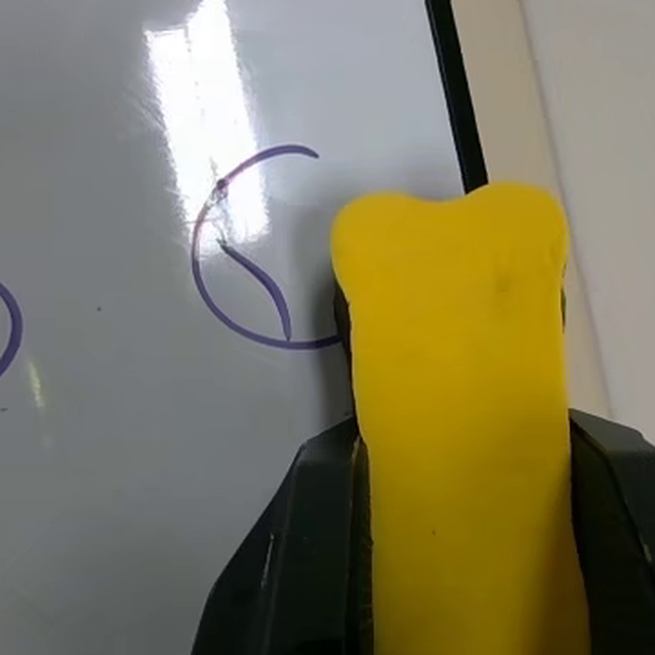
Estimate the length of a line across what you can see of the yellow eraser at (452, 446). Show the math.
True size: about 2.5 cm
Opposite edges: (366, 451), (568, 440)
Size in pixels = sqrt((568 - 366)^2 + (451 - 440)^2) = 202 px
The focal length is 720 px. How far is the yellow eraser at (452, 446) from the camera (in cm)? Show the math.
Depth = focal length * true size / size in pixels = 720 * 2.5 / 202 = 8.9 cm
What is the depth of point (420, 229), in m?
0.096
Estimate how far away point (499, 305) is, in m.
0.093
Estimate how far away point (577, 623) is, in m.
0.086
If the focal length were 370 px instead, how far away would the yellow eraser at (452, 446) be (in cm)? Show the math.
Depth = focal length * true size / size in pixels = 370 * 2.5 / 202 = 4.6 cm
